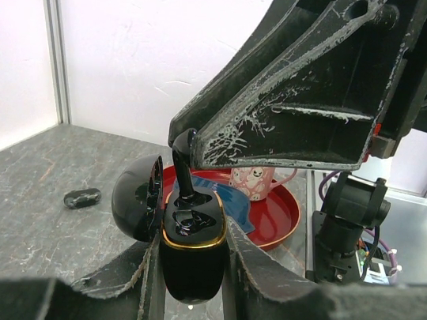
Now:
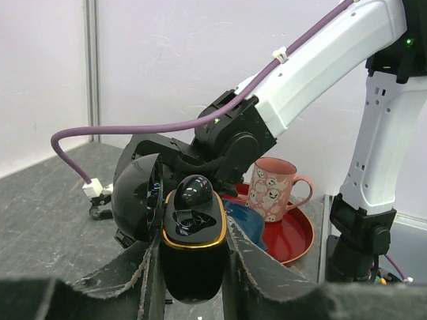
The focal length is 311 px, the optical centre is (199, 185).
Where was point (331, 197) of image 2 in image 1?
[314, 172]
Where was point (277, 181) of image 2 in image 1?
hidden
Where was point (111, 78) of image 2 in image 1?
[77, 54]
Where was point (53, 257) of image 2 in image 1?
[27, 253]
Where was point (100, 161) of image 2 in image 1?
[72, 144]
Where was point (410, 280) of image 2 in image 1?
[395, 252]
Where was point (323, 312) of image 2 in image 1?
on the gripper
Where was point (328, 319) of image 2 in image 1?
on the gripper
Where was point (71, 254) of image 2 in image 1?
[47, 248]
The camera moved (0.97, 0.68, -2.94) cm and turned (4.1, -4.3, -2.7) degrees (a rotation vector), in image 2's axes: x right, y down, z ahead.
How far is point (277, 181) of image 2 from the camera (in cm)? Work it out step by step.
In image 1: hidden, so can't triangulate
Depth ≈ 60.7 cm
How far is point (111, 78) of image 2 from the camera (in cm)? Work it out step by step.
In image 1: (77, 54)
Lens distortion: small
Corrected for the turn = (77, 54) rotated by (-4.1, 4.3, 2.7) degrees = (111, 78)
Parallax in x = 111 − 111 = 0 px, too small to triangulate
Depth ≈ 91.9 cm
